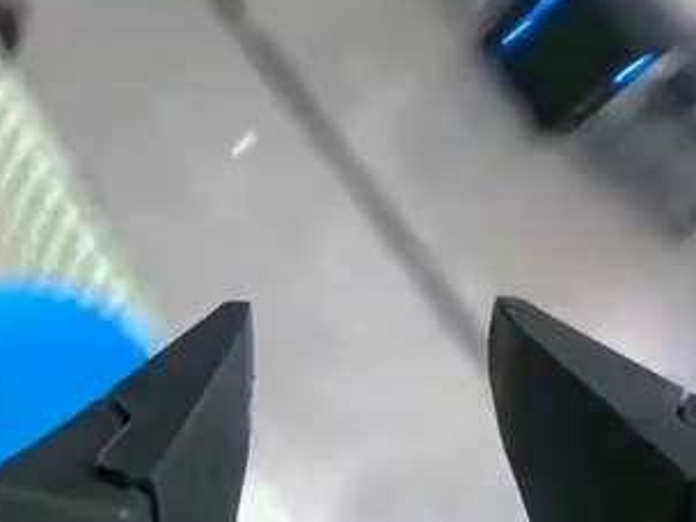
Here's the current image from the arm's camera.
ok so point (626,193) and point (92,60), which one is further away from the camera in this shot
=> Point (626,193).
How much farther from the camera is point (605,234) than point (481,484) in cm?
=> By about 93 cm.
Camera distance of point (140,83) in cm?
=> Around 185 cm.
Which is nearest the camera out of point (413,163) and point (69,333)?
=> Pretty sure it's point (69,333).
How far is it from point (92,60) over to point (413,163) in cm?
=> Close to 99 cm.
